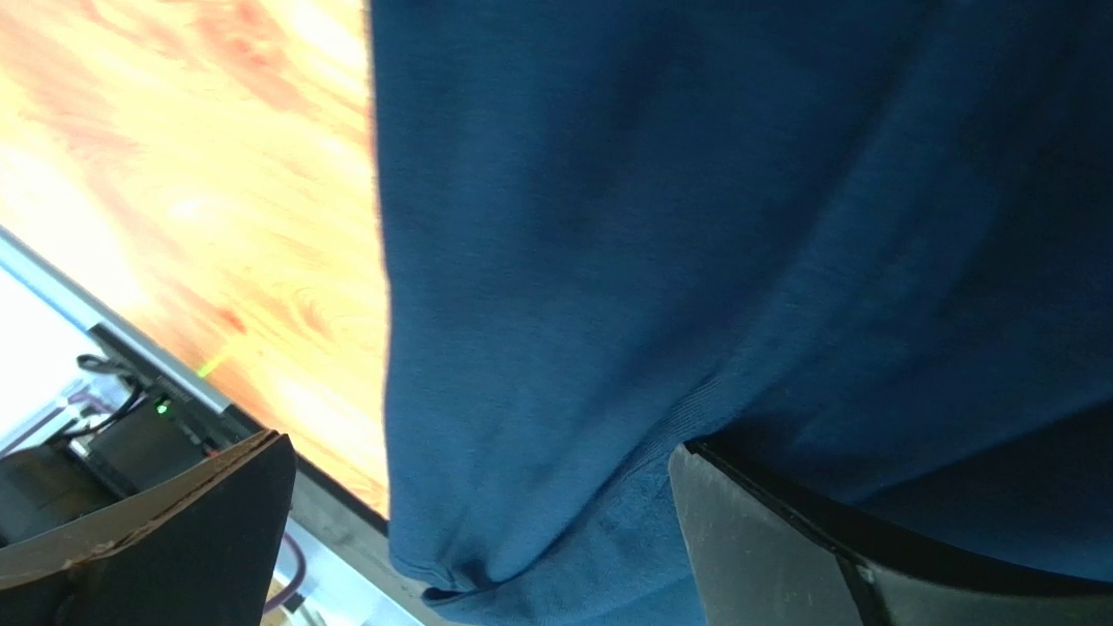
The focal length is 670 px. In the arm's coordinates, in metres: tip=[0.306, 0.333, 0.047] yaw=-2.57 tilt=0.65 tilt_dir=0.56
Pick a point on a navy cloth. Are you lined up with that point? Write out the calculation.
Navy cloth: at (767, 209)
Where the gripper would land if it went straight down: (530, 383)
Gap right in the picture ≈ 0.036 m
Gap up in the picture ≈ 0.063 m
Picture right, in the arm's axes = (cos(yaw), sin(yaw)) = (cos(-2.57), sin(-2.57)) = (-0.841, -0.541)
Picture up, in the arm's axes = (-sin(yaw), cos(yaw)) = (0.541, -0.841)
Move = gap right × picture right + gap up × picture up = 0.036 × (-0.841, -0.541) + 0.063 × (0.541, -0.841) = (0.004, -0.072) m
New position = tip + move = (0.306, 0.333) + (0.004, -0.072) = (0.310, 0.261) m
Distance to move = √(0.004² + (-0.072)²) = 0.072 m
Lined up (within 0.02 m)? 0.072 ≥ 0.02, so no
